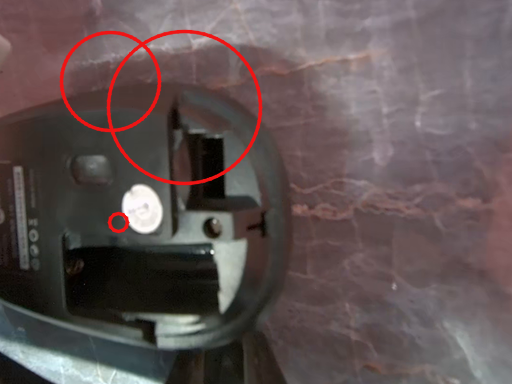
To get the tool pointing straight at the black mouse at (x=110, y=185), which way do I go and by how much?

left by 2.6 cm; up by 5.2 cm

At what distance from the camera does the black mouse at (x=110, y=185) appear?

7.3 cm

